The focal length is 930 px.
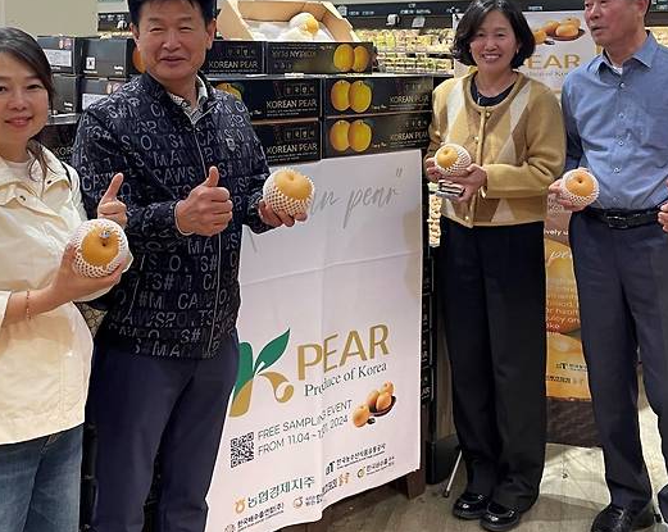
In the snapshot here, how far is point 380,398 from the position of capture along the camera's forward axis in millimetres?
3211

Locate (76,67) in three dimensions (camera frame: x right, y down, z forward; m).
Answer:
(-0.73, -0.56, 2.63)

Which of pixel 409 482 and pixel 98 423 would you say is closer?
pixel 98 423

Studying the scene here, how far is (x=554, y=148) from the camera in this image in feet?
9.59

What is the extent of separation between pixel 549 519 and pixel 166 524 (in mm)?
1558

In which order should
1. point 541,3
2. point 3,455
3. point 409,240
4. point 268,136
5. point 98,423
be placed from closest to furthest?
point 3,455 < point 98,423 < point 268,136 < point 409,240 < point 541,3

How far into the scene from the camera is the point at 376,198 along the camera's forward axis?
304cm

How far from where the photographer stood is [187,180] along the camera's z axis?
204cm

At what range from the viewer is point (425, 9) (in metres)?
11.1

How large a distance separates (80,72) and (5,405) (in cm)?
127

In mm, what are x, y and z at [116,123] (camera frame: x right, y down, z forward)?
(-465, -304, 1978)

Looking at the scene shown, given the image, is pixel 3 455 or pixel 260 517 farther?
pixel 260 517

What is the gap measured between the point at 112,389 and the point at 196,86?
28.2 inches

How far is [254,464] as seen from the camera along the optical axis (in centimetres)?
280

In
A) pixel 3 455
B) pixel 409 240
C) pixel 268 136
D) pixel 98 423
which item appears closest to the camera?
pixel 3 455

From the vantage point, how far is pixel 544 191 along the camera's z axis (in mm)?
2910

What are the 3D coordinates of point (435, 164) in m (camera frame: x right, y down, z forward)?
(0.31, -0.31, 2.84)

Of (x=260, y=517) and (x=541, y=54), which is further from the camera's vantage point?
(x=541, y=54)

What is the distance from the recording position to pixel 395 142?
10.2 ft

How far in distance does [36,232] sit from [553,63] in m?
2.72

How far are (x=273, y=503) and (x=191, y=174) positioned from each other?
1256 mm

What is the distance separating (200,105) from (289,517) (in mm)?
1431

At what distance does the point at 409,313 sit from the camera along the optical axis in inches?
128
